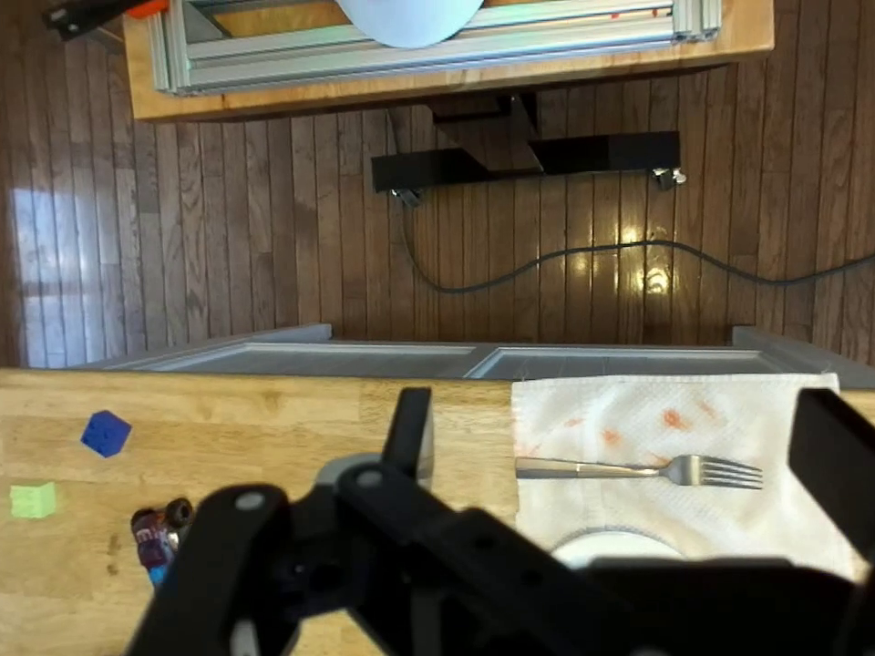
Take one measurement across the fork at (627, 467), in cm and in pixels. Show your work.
Real span ≈ 21.5 cm
Endpoints: (515, 462), (761, 473)
Span in the image = sqrt((761 - 515)^2 + (473 - 462)^2) = 246 px
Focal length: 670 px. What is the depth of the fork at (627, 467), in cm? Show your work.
Distance from the camera = focal length * real span / span in the image = 670 * 21.5 / 246 = 58.6 cm
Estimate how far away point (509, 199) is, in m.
1.488
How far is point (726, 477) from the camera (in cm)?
58.7
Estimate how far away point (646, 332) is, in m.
1.482
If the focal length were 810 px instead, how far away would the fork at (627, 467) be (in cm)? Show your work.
Distance from the camera = focal length * real span / span in the image = 810 * 21.5 / 246 = 70.8 cm
